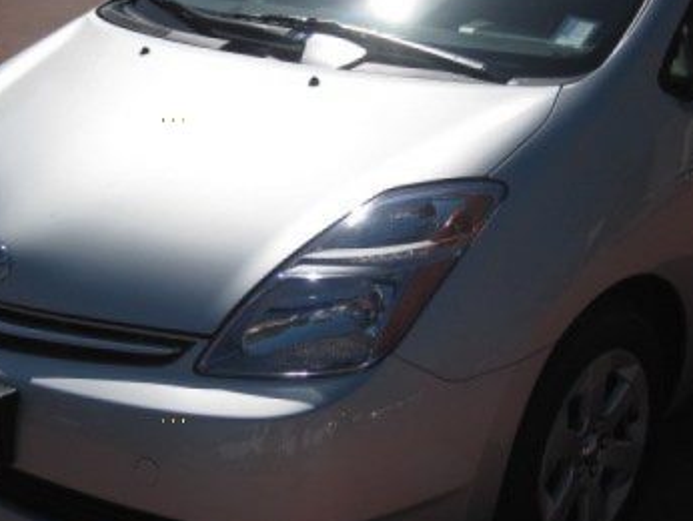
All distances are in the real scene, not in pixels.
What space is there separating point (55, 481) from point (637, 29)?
5.39ft

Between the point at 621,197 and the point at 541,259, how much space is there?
0.32 meters

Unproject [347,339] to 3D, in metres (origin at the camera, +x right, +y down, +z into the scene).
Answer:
(0.00, 0.15, 2.70)

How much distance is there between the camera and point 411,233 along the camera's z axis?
2806mm

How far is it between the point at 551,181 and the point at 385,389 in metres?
0.60

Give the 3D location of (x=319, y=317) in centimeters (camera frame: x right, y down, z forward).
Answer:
(-5, 11, 272)

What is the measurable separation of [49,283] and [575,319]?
1059 millimetres

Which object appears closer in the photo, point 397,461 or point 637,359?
point 397,461

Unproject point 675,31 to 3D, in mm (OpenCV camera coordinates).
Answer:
(777, -540, 3353)

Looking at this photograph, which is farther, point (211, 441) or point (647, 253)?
point (647, 253)

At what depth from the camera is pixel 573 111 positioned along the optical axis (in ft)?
10.1

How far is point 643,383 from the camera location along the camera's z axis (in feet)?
10.7

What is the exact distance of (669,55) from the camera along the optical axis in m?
3.33

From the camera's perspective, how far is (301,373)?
2675 mm

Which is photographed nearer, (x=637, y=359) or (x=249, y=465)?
(x=249, y=465)

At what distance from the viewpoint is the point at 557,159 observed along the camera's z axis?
9.74 ft

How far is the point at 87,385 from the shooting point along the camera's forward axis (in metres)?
2.72

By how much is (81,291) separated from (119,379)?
0.71 feet

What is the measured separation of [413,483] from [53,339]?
2.46 feet

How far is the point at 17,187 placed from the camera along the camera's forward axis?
3130 millimetres

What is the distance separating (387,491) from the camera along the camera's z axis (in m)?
2.68
